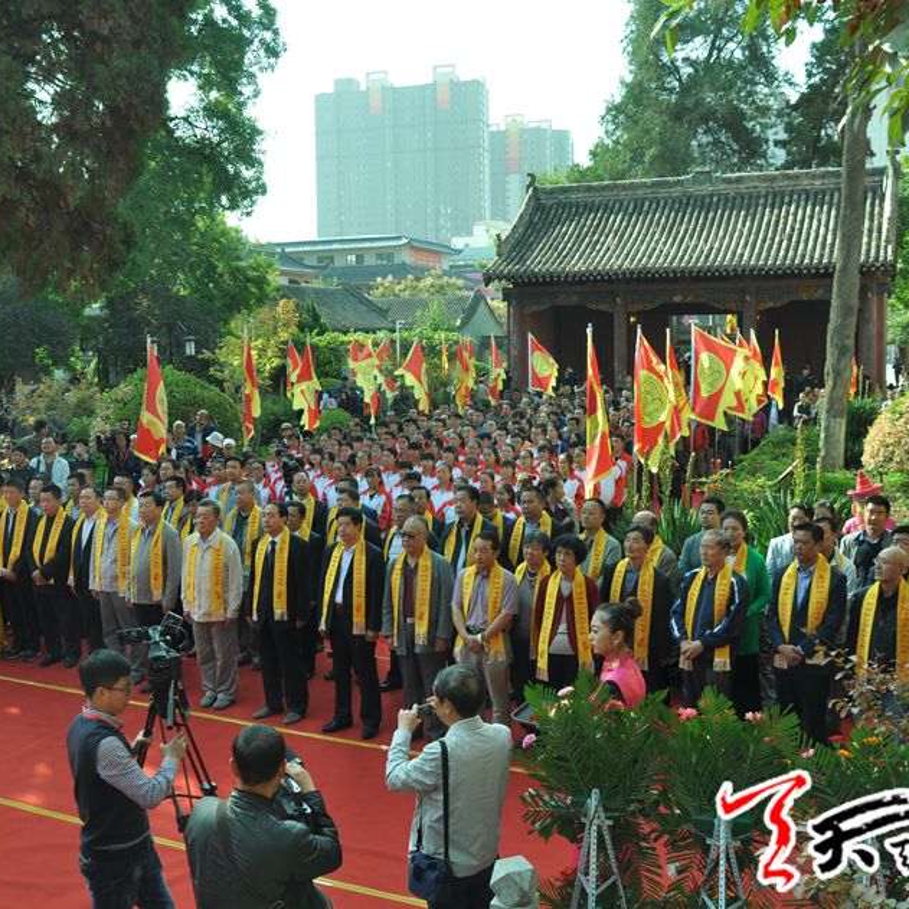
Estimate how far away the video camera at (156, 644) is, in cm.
504.7
